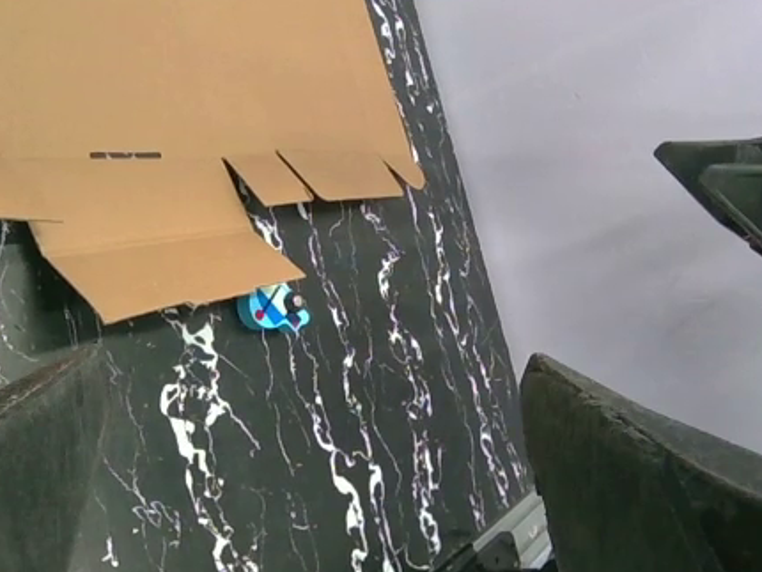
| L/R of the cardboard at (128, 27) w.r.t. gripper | left |
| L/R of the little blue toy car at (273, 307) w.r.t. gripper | left |
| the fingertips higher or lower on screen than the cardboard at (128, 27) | lower |
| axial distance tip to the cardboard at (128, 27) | 37.3 cm |
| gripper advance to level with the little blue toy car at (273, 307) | 23.2 cm |
